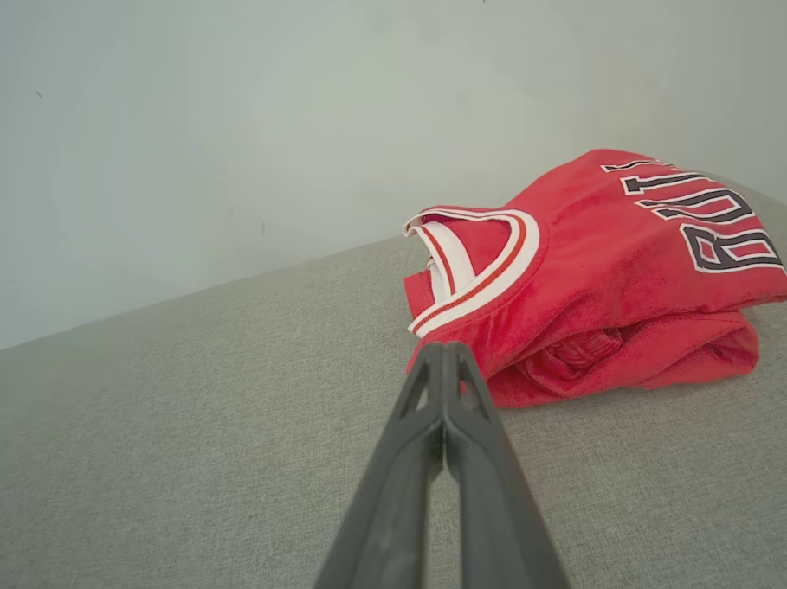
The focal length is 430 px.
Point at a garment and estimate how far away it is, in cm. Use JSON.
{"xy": [591, 282], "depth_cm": 19.8}
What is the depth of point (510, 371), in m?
0.228
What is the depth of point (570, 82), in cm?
57.7
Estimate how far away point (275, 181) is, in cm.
59.2
